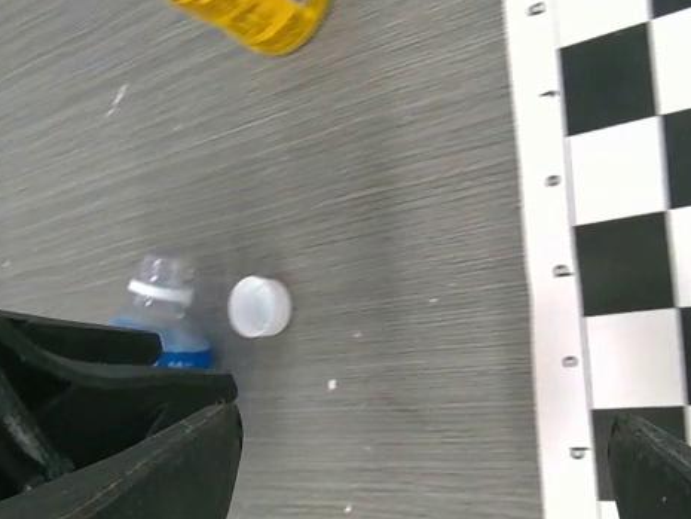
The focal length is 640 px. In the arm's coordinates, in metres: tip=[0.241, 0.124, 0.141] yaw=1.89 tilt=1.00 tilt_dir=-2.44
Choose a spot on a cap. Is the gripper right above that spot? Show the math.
Cap: at (259, 307)
Going straight down, the gripper lands at: (583, 403)
Error right in the image: about -0.162 m
Error up in the image: about 0.044 m
Image right, in the arm's axes = (cos(yaw), sin(yaw)) = (cos(1.89), sin(1.89)) = (-0.314, 0.949)
Image up, in the arm's axes = (-sin(yaw), cos(yaw)) = (-0.949, -0.314)
Move = error right * image right + error up * image up = -0.162 * (-0.314, 0.949) + 0.044 * (-0.949, -0.314) = (0.009, -0.168) m
Target = tip + move = (0.241, 0.124) + (0.009, -0.168) = (0.250, -0.044) m
Distance to move = sqrt(0.009^2 + (-0.168)^2) = 0.168 m
Lined up (within 0.02 m)? 0.168 >= 0.02, so no
